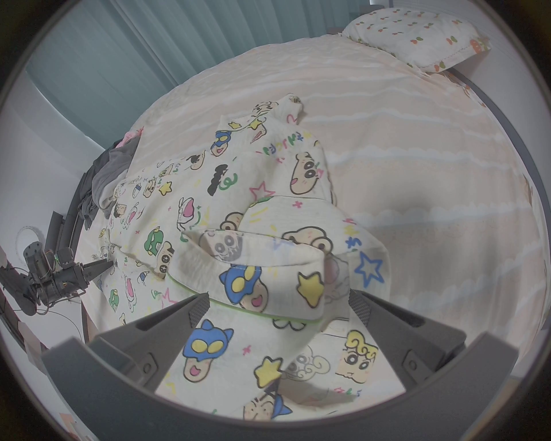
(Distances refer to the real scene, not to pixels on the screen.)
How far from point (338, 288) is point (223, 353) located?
0.350 ft

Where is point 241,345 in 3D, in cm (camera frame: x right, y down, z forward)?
(-2.6, 9.8, 9.4)

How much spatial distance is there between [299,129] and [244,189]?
3.79 inches

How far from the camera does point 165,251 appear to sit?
0.536 ft

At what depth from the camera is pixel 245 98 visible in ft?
0.86

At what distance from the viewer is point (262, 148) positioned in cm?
14.3

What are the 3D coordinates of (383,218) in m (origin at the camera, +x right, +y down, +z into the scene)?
(0.100, -0.002, 0.119)

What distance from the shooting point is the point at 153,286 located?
138 mm

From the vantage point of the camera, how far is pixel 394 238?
4.33 inches

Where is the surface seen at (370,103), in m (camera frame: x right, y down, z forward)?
(0.147, -0.181, 0.168)

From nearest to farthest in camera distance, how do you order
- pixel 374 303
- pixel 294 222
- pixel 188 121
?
pixel 374 303 < pixel 294 222 < pixel 188 121

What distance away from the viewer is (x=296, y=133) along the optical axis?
15.3cm

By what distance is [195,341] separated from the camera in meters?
0.10

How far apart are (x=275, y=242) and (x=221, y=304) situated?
0.07 metres

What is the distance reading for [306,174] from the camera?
143 millimetres

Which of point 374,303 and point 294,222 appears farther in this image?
point 294,222

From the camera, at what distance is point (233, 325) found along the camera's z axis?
10.5cm

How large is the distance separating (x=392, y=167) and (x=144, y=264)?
34.3cm

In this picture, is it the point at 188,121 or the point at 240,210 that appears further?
the point at 188,121

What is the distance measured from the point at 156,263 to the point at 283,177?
0.673 feet

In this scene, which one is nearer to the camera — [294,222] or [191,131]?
[294,222]

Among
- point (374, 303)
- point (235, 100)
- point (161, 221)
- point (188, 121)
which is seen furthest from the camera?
point (188, 121)

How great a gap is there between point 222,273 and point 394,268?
0.15 meters
